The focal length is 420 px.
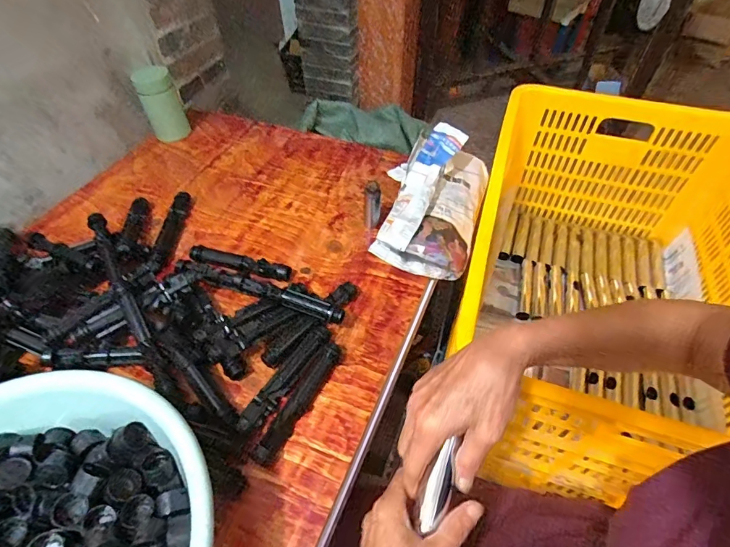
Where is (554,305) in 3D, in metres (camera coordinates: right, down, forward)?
(0.379, 0.064, 0.831)

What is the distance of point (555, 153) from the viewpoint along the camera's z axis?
32.61 inches

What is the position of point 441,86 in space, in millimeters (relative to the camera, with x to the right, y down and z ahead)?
(415, -1021, 2263)

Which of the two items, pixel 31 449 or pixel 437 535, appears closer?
pixel 437 535

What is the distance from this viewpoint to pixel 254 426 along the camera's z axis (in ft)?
1.407

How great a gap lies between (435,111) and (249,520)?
2368mm

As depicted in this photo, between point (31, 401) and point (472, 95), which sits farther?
point (472, 95)

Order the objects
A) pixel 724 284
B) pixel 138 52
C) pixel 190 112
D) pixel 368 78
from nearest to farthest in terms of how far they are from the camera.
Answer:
pixel 724 284 → pixel 138 52 → pixel 190 112 → pixel 368 78

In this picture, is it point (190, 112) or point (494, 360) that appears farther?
point (190, 112)

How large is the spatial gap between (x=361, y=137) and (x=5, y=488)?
1098 millimetres

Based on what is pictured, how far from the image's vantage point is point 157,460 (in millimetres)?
370

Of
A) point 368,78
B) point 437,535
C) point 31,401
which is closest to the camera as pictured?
point 437,535

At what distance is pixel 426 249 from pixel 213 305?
288 millimetres

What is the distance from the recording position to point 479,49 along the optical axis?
6.894 feet

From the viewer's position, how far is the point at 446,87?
89.55 inches

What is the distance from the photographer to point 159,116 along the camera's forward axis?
782 millimetres

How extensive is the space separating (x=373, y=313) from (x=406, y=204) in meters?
0.156

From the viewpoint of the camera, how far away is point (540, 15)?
239.0cm

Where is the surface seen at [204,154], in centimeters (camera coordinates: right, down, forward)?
(-30.1, -22.3, 77.8)

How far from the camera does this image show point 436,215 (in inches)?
22.95

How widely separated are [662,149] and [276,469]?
83.6 centimetres

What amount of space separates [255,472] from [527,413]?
11.38 inches

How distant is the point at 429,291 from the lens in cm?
57.2
